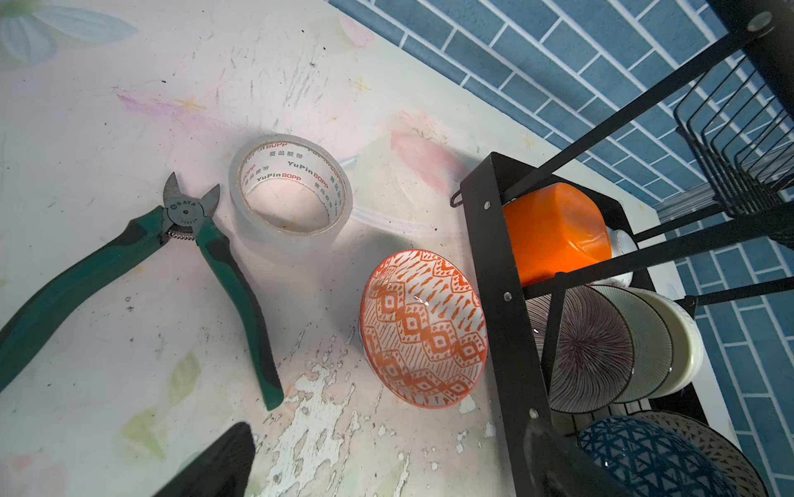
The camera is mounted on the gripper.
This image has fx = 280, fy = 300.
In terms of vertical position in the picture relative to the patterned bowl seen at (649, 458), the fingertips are further up.
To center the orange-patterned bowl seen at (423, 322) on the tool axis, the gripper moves 4 cm right and 7 cm down.
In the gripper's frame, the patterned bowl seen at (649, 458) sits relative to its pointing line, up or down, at 16 cm down.
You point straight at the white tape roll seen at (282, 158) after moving 9 cm left and 6 cm up.
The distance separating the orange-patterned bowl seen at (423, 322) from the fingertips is 18 cm.
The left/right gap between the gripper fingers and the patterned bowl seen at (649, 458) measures 23 cm right.
